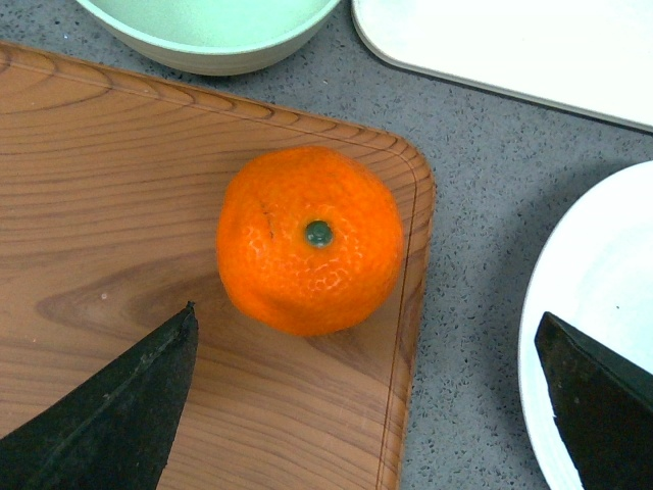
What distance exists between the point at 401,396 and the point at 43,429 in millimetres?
171

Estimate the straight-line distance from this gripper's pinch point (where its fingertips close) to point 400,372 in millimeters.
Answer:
116

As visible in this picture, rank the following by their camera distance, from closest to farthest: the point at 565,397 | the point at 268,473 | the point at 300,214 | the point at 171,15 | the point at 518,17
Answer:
the point at 565,397 → the point at 300,214 → the point at 268,473 → the point at 171,15 → the point at 518,17

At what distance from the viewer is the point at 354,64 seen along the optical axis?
0.768 feet

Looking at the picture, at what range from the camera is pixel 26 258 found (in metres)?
0.181

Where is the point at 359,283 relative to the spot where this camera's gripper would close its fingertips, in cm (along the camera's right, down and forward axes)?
(0.1, -0.7, 3.7)

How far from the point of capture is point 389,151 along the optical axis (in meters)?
0.220

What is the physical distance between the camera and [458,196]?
0.774 feet

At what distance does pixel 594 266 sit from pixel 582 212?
0.032 meters

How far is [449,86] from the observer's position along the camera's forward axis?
245 millimetres

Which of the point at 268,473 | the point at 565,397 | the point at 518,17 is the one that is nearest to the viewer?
the point at 565,397

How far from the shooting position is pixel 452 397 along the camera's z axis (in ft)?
0.714

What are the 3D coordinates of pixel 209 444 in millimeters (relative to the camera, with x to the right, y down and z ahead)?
(-53, 88, 185)

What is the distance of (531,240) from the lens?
241mm

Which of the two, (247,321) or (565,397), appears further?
(247,321)

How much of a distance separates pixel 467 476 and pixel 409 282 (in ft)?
0.352

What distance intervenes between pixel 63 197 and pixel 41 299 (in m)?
0.047

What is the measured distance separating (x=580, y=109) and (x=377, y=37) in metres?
0.135

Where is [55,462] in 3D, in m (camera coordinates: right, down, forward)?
(-0.039, 0.030, 0.058)

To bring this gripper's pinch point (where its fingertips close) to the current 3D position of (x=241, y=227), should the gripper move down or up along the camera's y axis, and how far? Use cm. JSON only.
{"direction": "up", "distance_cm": 2.6}

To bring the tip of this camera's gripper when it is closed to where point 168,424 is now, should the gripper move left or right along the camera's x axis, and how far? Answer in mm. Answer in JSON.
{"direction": "left", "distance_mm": 44}

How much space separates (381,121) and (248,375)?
15.5 cm

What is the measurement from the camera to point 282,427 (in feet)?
0.629

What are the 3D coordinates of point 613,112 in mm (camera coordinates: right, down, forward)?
(183, -88, 257)

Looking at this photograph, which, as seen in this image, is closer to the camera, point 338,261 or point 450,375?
point 338,261

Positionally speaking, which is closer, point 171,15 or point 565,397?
point 565,397

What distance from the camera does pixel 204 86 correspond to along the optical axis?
21.9 cm
